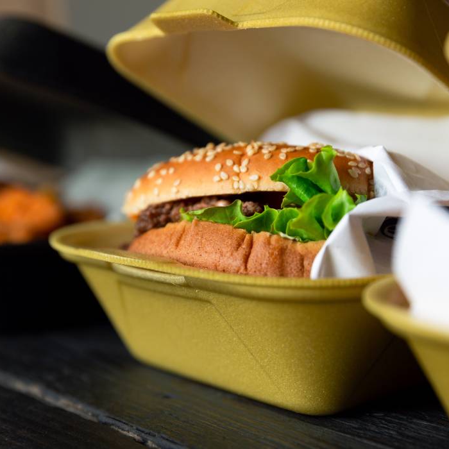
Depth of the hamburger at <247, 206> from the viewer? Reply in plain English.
It's about 491 mm away.
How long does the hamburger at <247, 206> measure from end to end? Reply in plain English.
About 109 mm.
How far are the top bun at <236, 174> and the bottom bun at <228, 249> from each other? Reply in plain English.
approx 41 mm
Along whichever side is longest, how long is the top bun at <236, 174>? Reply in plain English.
Probably 109 mm.
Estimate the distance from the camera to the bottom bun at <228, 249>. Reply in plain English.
I'd estimate 469 mm.
